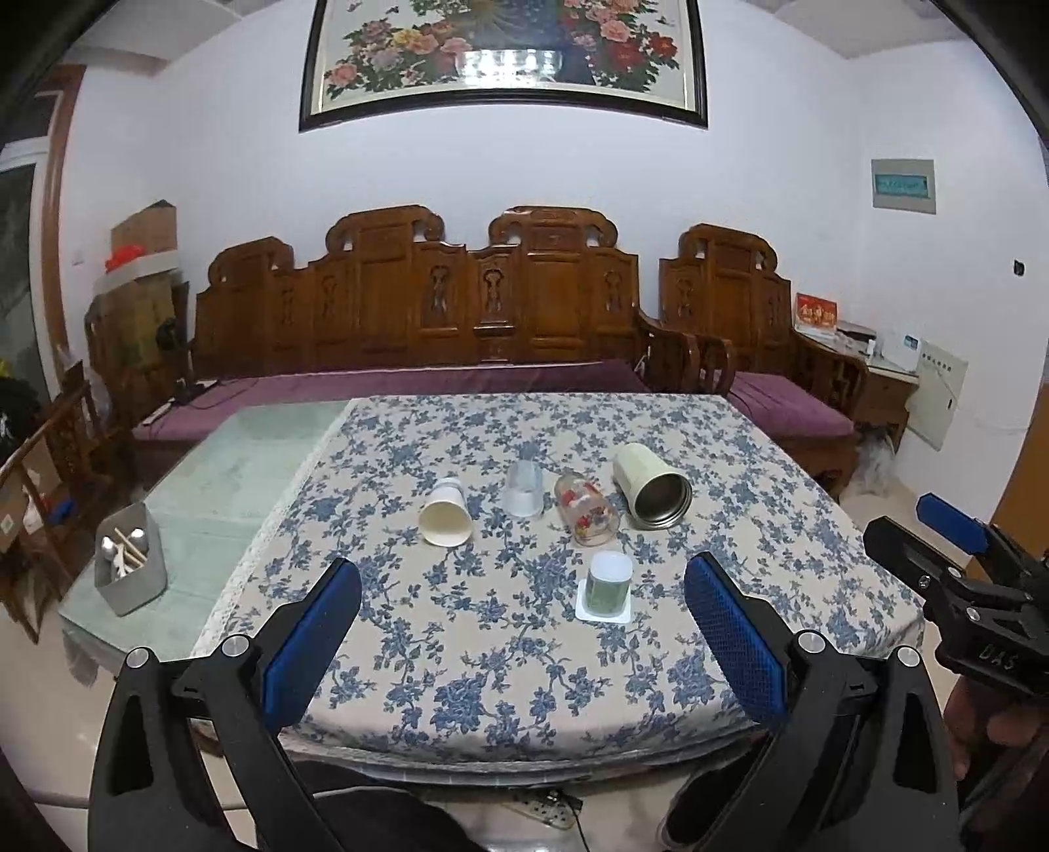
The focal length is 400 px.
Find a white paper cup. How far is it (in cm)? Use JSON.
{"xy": [446, 512], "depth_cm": 50.0}
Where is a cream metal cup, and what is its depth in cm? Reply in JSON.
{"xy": [651, 485], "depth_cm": 56.2}
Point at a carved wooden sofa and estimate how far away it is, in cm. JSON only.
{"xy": [420, 315], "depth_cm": 154.2}
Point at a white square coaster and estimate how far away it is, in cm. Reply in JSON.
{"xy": [602, 613], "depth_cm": 41.1}
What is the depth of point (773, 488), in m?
0.630
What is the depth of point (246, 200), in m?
1.304
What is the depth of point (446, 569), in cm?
48.0
